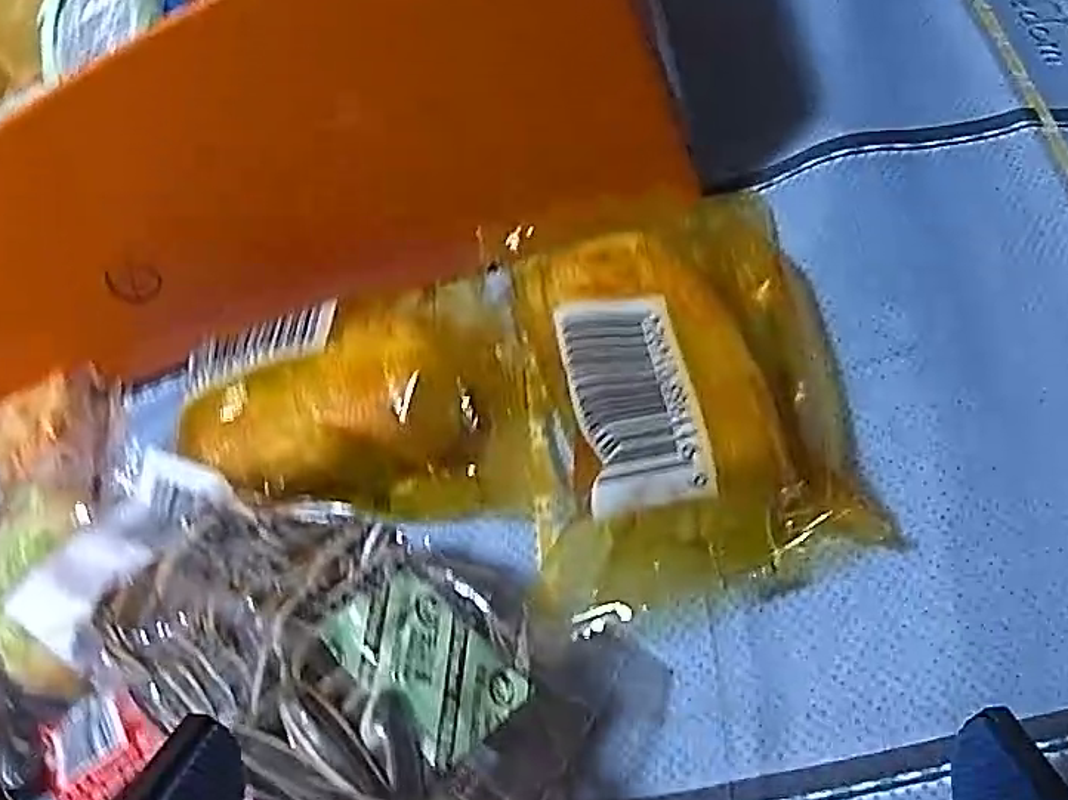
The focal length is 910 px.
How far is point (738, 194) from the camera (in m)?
0.247
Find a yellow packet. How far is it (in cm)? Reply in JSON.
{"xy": [682, 370], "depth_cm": 18.9}
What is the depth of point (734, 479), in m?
0.181
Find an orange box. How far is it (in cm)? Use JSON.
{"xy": [444, 76], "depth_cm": 19.6}
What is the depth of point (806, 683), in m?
0.185
